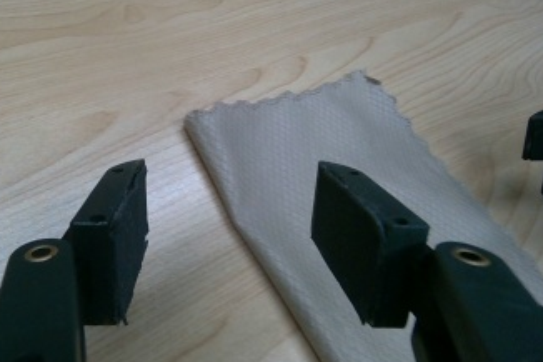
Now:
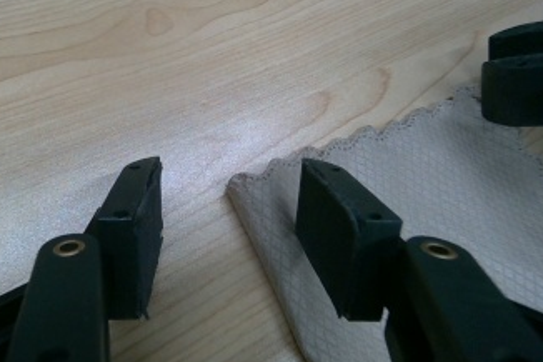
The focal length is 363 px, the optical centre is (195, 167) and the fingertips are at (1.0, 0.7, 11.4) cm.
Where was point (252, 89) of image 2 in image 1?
[204, 63]
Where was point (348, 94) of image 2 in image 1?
[275, 71]
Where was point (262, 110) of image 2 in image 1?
[211, 78]
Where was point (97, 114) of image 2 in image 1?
[88, 72]
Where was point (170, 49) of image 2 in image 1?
[143, 33]
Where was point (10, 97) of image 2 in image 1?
[22, 57]
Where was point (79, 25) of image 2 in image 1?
[73, 12]
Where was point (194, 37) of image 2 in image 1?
[161, 26]
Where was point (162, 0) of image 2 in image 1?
[137, 0]
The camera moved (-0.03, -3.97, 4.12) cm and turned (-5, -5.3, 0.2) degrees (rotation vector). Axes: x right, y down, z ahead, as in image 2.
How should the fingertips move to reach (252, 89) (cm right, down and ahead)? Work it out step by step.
Match in image 1: (204, 63)
Lens distortion: small
With the camera's turn undone = (204, 63) rotated by (5, 5.3, -0.2) degrees = (238, 27)
Parallax in y = 27 - 89 = -62 px
Pixels from centre = 27 - 167 = -140 px
Depth = (focal length · move down - pixels from centre · move ahead) / parallax = (363 · (-3.97) - (-140) · 4.12) / (-62) = (-1441.11 - (-576.8)) / (-62) = -864.31 / (-62) = 13.9 cm
Right of the camera = (x - centre x) · depth / focal length = (252 - 195) · 13.9 / 363 = 2.2 cm
Down from the camera = (y - centre y) · depth / focal length = (89 - 167) · 13.9 / 363 = -3.0 cm
From the fingertips = (right, down, depth) - fingertips = (2.2, -3.0, 13.9) - (1.0, 0.7, 11.4) = (1.2, -3.7, 2.5) cm
Between the fingers? no
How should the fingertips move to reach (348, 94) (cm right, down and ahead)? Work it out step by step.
Match in image 1: (275, 71)
Lens distortion: small
With the camera's turn undone = (275, 71) rotated by (5, 5.3, -0.2) degrees = (313, 33)
Parallax in y = 33 - 94 = -61 px
Pixels from centre = 33 - 167 = -134 px
Depth = (focal length · move down - pixels from centre · move ahead) / parallax = (363 · (-3.97) - (-134) · 4.12) / (-61) = (-1441.11 - (-552.08)) / (-61) = -889.03 / (-61) = 14.6 cm
Right of the camera = (x - centre x) · depth / focal length = (348 - 195) · 14.6 / 363 = 6.2 cm
Down from the camera = (y - centre y) · depth / focal length = (94 - 167) · 14.6 / 363 = -2.9 cm
From the fingertips = (right, down, depth) - fingertips = (6.2, -2.9, 14.6) - (1.0, 0.7, 11.4) = (5.2, -3.6, 3.2) cm
Between the fingers? no
